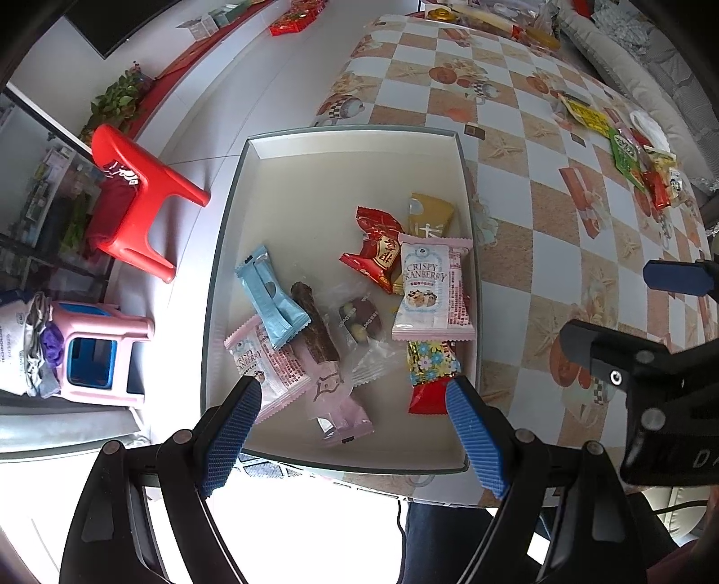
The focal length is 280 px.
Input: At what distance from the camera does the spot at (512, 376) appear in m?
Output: 0.205 m
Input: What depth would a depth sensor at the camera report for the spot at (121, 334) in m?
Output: 0.734 m
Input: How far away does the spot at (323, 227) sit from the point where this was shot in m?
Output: 0.241 m
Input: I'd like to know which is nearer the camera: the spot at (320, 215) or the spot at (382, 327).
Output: the spot at (382, 327)
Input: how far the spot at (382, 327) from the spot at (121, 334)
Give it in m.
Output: 1.017 m
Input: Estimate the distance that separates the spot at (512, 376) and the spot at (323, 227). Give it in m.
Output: 0.213 m
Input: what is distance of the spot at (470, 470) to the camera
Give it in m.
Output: 0.192 m
